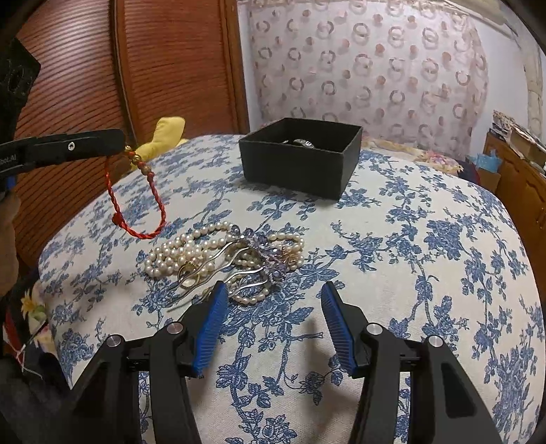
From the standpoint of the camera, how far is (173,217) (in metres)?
0.23

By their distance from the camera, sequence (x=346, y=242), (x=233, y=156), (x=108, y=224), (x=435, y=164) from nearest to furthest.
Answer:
(x=346, y=242), (x=108, y=224), (x=233, y=156), (x=435, y=164)

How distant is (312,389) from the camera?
9.5 centimetres

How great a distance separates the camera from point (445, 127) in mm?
1358

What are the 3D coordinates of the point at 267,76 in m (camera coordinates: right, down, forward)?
(-0.061, -1.505, 1.887)

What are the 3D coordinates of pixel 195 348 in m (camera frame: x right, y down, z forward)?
(-0.029, 0.047, 0.067)

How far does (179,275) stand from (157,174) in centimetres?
25.8

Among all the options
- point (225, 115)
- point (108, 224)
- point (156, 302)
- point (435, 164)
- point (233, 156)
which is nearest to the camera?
point (156, 302)

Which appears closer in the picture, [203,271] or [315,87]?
[203,271]

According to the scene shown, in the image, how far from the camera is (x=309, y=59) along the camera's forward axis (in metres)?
1.61

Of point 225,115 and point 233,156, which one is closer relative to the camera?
point 233,156

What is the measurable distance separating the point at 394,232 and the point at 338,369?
0.14 m

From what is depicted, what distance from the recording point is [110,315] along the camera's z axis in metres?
0.14

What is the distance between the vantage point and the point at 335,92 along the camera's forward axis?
5.638ft

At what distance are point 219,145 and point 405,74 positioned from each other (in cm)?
190.4

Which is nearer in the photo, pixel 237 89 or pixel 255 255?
pixel 255 255

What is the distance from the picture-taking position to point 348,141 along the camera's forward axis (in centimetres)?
29.4

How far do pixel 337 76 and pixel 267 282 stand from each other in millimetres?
2096

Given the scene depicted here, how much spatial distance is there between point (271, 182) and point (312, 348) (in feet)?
0.65

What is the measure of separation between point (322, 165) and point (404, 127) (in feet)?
6.50

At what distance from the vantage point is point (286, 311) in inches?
5.43

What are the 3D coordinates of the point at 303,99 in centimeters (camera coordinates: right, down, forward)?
(30.0, -121.6, 190.1)

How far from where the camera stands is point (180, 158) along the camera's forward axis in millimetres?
395
